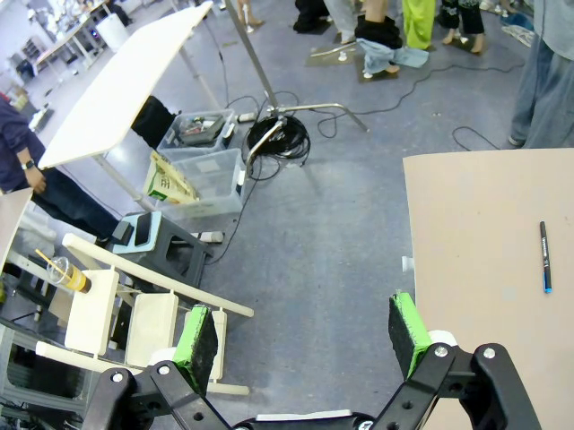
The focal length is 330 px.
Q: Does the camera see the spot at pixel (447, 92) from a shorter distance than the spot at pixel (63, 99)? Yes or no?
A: yes
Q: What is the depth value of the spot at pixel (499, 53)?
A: Somewhere near 1.89 meters.
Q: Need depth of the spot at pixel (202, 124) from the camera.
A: 2.17 meters.
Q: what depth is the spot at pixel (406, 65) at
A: Roughly 2.06 meters from the viewpoint.
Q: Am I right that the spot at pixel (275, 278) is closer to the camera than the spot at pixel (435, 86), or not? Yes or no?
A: yes
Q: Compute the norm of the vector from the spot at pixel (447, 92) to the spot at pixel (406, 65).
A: Estimated: 0.41 meters.
